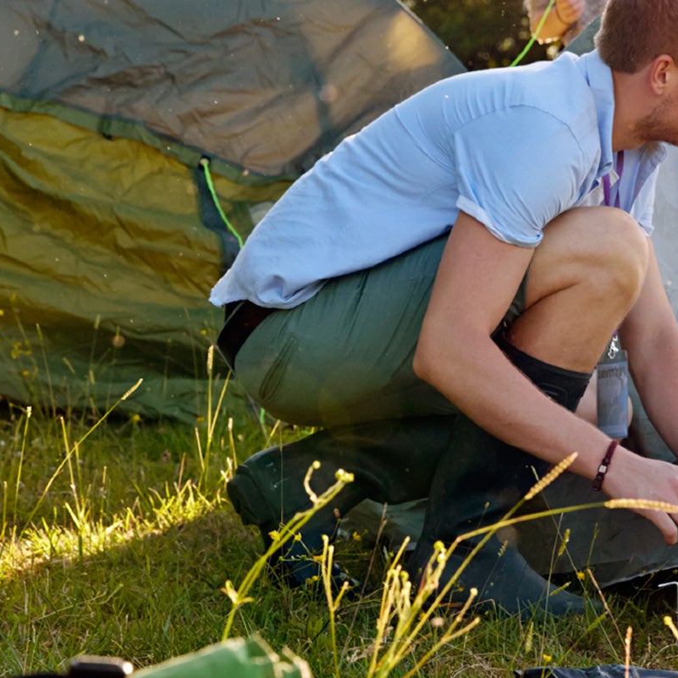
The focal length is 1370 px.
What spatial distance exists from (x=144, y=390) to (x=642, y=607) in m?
1.63

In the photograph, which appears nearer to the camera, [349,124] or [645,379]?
[645,379]

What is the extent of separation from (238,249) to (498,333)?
147 centimetres

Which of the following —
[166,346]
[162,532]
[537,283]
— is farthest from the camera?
[166,346]

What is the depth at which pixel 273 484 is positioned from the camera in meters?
2.39

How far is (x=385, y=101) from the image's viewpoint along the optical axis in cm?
370

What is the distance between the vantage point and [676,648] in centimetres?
211

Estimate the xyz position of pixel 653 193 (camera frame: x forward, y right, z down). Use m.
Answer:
(2.32, 0.54, -0.25)

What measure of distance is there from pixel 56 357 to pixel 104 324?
0.47 feet

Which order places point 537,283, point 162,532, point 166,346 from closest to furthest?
point 537,283 < point 162,532 < point 166,346

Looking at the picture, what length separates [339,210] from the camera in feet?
7.48

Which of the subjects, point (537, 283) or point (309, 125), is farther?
point (309, 125)

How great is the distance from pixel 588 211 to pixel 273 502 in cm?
75

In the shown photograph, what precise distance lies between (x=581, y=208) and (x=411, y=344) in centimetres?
35

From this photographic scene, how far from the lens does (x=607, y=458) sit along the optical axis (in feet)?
6.50

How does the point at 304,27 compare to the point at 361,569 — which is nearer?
the point at 361,569

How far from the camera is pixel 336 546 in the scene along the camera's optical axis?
2.44m

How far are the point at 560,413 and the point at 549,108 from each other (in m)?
0.45

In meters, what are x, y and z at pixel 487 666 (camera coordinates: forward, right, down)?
(1.92, 0.21, 0.46)

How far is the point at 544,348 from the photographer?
2.11 metres

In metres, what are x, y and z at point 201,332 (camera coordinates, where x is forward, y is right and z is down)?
(3.53, -0.35, -0.02)

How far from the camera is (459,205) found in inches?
79.2

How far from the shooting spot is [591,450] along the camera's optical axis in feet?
6.50
